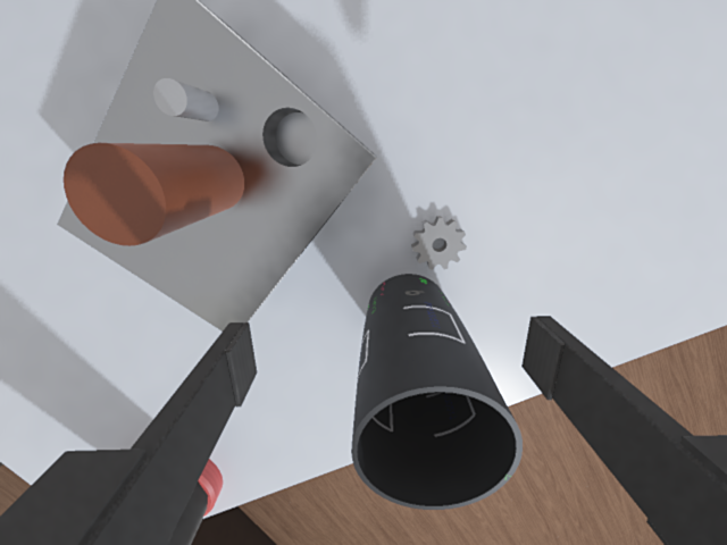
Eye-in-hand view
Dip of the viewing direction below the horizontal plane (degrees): 69°
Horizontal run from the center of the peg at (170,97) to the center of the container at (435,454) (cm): 17.8 centimetres
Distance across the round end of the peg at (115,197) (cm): 3.4 centimetres
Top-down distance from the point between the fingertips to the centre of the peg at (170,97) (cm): 12.8 centimetres
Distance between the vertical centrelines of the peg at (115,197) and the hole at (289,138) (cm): 4.7 centimetres
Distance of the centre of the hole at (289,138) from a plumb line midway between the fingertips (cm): 9.0 centimetres
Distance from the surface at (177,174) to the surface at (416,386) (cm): 11.8 centimetres
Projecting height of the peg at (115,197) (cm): 6.8 centimetres
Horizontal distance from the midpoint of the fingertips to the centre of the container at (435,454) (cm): 5.3 centimetres
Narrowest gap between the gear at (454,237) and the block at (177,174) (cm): 5.4 centimetres
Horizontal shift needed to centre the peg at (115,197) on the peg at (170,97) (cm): 3.5 centimetres
